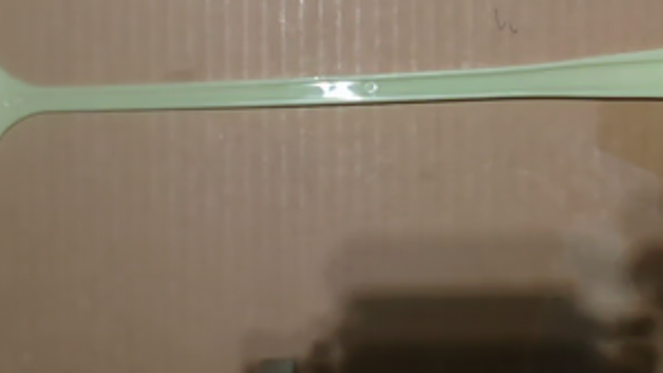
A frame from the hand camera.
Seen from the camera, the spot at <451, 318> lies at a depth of 0.427 m.
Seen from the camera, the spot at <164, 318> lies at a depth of 0.428 m.
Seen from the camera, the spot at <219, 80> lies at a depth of 0.419 m.
